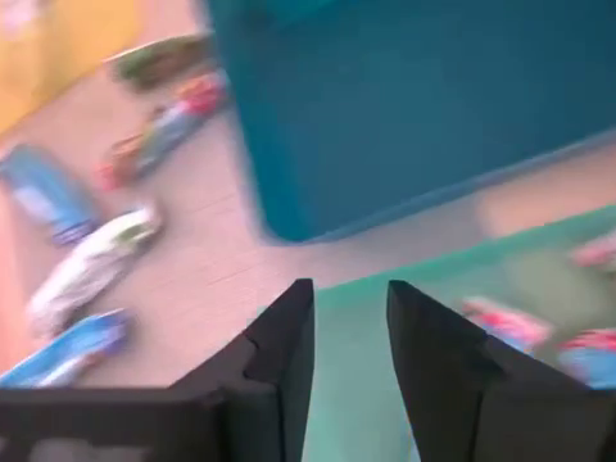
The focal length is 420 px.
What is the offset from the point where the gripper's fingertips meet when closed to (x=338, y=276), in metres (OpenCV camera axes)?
(0.007, 0.012, 0.163)

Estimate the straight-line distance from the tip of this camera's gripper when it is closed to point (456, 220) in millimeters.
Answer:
167

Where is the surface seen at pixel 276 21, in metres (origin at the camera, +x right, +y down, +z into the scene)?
(-0.023, -0.154, 0.302)

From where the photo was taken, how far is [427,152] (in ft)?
0.870

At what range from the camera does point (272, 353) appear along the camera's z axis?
66 mm

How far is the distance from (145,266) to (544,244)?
276 mm

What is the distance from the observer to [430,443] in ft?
0.252

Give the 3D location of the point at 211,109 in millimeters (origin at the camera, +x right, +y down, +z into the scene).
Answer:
(-72, -90, 309)

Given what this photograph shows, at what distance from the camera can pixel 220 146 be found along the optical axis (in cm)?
31.2

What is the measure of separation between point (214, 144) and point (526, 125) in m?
0.215

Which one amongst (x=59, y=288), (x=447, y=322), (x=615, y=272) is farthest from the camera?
(x=59, y=288)

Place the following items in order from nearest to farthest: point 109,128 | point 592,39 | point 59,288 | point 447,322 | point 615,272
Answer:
point 447,322 → point 615,272 → point 592,39 → point 59,288 → point 109,128

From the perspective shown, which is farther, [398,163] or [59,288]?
[59,288]

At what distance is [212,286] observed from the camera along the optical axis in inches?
11.79

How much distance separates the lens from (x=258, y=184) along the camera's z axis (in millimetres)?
235

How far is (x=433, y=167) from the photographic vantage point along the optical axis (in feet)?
0.862

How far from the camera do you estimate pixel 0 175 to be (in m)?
0.358

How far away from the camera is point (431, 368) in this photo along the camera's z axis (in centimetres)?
7.5

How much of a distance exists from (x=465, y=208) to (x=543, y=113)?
0.244 feet

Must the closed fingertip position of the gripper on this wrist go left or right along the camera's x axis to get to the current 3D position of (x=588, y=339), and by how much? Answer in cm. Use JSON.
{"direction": "right", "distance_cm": 13.1}

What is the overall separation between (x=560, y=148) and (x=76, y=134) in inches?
14.59

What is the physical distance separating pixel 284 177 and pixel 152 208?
10.7 cm

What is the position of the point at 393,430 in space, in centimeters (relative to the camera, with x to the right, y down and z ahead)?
(5.1, 12.0, 24.8)

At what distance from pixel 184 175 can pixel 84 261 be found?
98mm

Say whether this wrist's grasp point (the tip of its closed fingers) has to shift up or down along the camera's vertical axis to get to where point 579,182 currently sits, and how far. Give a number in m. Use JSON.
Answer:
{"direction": "up", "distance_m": 0.046}

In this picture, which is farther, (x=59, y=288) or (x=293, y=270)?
(x=59, y=288)

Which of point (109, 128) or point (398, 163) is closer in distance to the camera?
point (398, 163)
